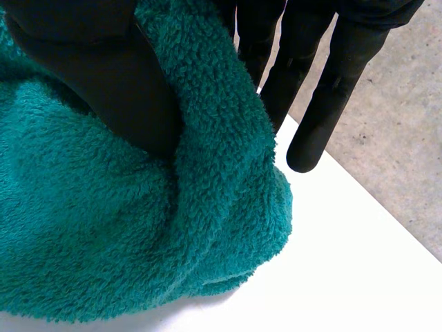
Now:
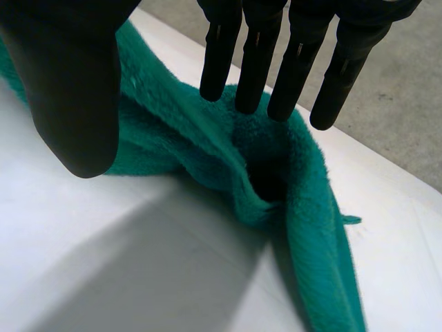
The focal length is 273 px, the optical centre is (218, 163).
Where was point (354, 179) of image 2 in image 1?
[424, 304]
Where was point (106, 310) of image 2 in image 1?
out of view
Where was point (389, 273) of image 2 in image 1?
out of view
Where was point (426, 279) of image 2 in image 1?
out of view
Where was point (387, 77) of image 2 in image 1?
out of view
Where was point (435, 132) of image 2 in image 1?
out of view
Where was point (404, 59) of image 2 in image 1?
out of view
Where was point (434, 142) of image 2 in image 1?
out of view
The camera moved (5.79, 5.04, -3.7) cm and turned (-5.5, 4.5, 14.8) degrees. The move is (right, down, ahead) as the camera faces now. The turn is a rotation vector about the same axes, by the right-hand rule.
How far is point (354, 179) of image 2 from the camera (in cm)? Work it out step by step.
In image 1: (424, 304)
Lens distortion: small
Without the rotation = (424, 304) rotated by (5.5, -4.5, -14.8) degrees = (409, 217)
Parallax in x = 409 - 354 = 55 px
Pixels from centre = 409 - 218 = 191 px
Depth = (focal length * move right - pixels from centre * move ahead) / parallax = (273 * 5.79 - 191 * (-3.7)) / 55 = (1580.67 - (-706.7)) / 55 = 2287.37 / 55 = 41.6 cm
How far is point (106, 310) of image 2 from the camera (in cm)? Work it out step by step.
In image 1: out of view, so can't triangulate
Depth ~ 13.1 cm
